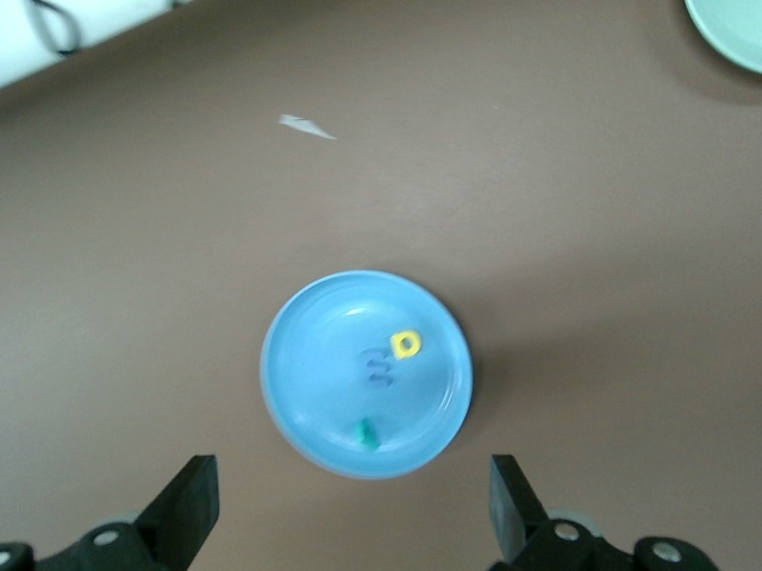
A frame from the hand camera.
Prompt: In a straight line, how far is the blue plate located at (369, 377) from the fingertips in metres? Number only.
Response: 0.276

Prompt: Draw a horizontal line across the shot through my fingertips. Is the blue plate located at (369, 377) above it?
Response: yes

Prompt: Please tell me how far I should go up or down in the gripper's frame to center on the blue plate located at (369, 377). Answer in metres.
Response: down 0.044

